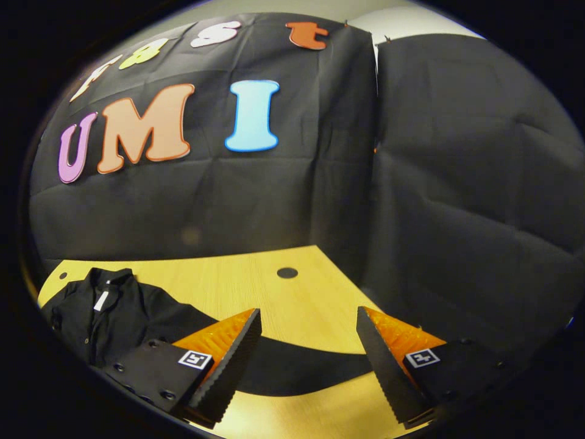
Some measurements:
What's the 3D distance point (399, 135) to point (378, 106)?
A) 283 millimetres
B) 142 millimetres
C) 399 millimetres
D) 200 millimetres
D
Work out whether point (378, 106) or point (157, 286) is the more distant one.
A) point (378, 106)
B) point (157, 286)
A
What depth would a depth sensor at the camera report for point (399, 135)?
A) 1294 millimetres
B) 624 millimetres
B
What is the distance between the camera and point (187, 248)?
A) 1102 millimetres
B) 587 millimetres
B
Less than 200 millimetres from the camera: is that where point (294, 274) is?
A) No
B) Yes
A
How far is point (150, 238) from me, looking through this camera?
A) 252 millimetres
B) 539 millimetres
C) 118 millimetres
D) 1154 millimetres
B
Would you say point (155, 229) sits under 1100 millimetres away from the camera?
A) No
B) Yes
B
